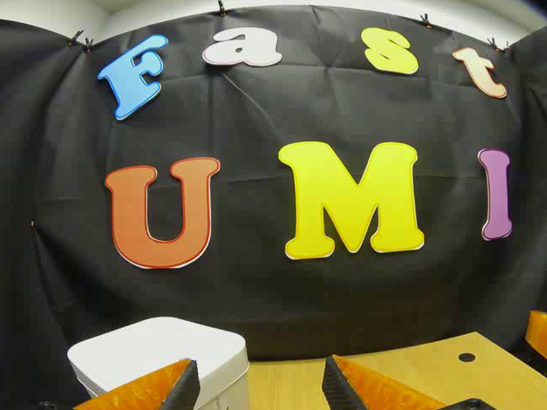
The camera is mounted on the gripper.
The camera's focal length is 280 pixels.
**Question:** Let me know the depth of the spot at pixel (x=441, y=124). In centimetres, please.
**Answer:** 63.1 centimetres.

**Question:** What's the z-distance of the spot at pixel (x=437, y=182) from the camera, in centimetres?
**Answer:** 62.4 centimetres.

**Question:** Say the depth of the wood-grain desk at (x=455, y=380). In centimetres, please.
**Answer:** 41.4 centimetres.

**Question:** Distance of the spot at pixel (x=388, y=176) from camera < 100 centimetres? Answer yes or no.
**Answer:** Yes.

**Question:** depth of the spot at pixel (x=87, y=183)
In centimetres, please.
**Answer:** 61.4 centimetres.

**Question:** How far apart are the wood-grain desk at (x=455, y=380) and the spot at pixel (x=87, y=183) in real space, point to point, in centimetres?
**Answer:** 111.9 centimetres.

